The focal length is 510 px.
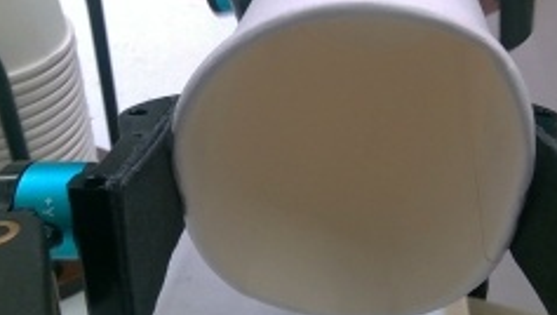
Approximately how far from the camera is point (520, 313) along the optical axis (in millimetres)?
347

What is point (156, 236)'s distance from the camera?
0.087m

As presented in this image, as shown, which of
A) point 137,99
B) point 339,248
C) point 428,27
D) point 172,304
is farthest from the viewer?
point 137,99

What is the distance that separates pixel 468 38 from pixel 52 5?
0.170 m

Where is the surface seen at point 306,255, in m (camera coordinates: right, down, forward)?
(0.005, 0.019, 0.099)

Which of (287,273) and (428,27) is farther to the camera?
(287,273)

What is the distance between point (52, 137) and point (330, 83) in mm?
158

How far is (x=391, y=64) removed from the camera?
7.9 cm

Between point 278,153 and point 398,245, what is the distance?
0.094 feet

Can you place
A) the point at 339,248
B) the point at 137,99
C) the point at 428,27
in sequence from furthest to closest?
the point at 137,99 > the point at 339,248 > the point at 428,27

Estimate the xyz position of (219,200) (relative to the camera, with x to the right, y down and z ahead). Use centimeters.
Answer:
(-1.1, 0.8, 9.6)

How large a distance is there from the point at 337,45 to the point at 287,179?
2.7 cm

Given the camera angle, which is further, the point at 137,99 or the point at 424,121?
the point at 137,99

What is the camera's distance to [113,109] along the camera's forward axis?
0.252m

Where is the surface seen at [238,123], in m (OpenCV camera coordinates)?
(-0.007, -0.006, 0.088)

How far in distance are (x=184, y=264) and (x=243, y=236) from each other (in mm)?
164

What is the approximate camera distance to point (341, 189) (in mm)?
92

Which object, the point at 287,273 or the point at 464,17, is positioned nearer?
the point at 464,17

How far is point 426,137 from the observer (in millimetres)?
85

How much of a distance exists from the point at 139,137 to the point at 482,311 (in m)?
0.324

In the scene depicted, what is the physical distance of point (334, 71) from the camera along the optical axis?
0.081 meters

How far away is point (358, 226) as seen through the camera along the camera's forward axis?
9.5cm

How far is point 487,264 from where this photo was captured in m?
0.092
